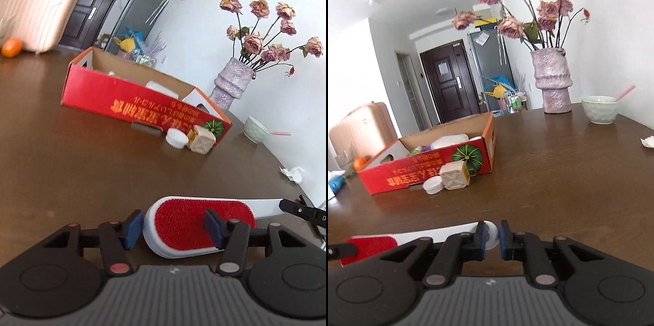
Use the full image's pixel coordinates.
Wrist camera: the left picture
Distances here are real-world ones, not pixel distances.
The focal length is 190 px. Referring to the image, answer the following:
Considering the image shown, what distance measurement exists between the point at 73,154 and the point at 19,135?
0.079m

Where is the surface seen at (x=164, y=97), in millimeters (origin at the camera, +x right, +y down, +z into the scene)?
(1, -109, 300)

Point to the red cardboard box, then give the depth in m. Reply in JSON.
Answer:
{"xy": [137, 105], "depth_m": 0.300}

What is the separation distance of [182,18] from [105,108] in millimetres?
2123

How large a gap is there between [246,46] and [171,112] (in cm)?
43.3

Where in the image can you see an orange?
[11, 47]

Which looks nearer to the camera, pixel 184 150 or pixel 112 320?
pixel 112 320

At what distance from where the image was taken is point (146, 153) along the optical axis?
0.900ft

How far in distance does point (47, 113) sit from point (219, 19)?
1.557 m

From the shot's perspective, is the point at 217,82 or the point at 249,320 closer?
the point at 249,320

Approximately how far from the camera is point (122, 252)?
7.1cm

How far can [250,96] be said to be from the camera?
0.849 meters

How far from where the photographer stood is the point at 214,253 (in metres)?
0.182

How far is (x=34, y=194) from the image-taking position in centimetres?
14.2

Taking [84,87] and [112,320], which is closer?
[112,320]

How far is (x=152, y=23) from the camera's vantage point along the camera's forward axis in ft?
7.997

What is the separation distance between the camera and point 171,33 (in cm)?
182.9

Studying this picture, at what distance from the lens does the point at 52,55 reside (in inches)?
17.29

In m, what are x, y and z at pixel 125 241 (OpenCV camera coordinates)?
(-0.021, 0.042, 0.094)
